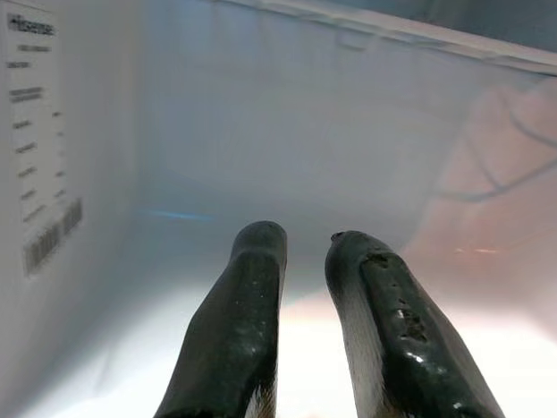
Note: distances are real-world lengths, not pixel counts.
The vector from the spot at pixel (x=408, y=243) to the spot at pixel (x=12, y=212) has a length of 11.8 in.
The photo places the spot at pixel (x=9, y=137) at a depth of 5.4 in.
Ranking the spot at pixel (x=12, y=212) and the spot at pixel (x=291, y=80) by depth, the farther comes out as the spot at pixel (x=291, y=80).
